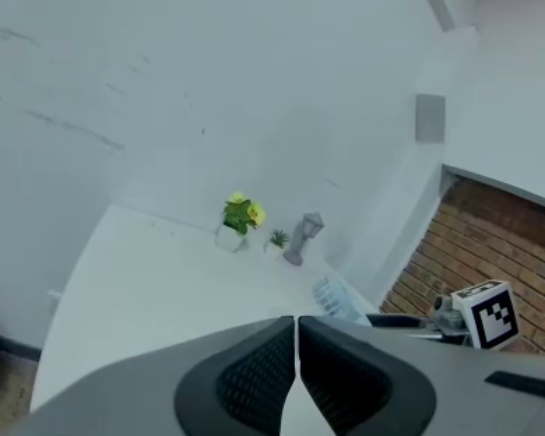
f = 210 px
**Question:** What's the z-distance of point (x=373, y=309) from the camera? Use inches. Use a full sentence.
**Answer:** Relative to the camera, point (x=373, y=309) sits at a depth of 24.5 inches.

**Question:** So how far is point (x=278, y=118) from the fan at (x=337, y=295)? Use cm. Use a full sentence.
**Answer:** The actual distance between point (x=278, y=118) and the fan at (x=337, y=295) is close to 49.7 centimeters.

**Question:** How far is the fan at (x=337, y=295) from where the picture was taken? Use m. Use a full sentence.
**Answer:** The distance from the camera to the fan at (x=337, y=295) is 0.228 meters.

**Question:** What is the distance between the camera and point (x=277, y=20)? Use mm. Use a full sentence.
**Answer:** In this image, the depth of point (x=277, y=20) is roughly 431 millimeters.

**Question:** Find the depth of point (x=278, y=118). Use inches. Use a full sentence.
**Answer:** The z-distance from the camera to point (x=278, y=118) is 21.9 inches.

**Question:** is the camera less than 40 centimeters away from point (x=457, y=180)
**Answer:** No

